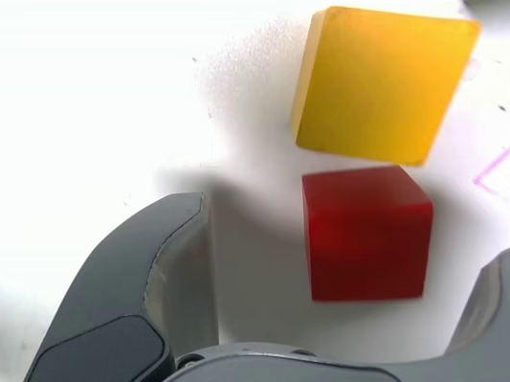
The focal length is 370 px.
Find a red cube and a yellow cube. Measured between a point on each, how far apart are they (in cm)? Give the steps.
Red cube: pixel (365, 233), depth ≈ 12.5 cm
Yellow cube: pixel (381, 81), depth ≈ 10.5 cm
Offset in the image plane ≈ 4.3 cm
Depth offset = 12.5 - 10.5 = 2.0 cm
Total distance = √(offset in the image plane² + depth offset²) = √(4.3² + 2.0²) = 4.7 cm
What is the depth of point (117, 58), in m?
0.15
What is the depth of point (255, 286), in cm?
19.4
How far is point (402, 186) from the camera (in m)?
0.13
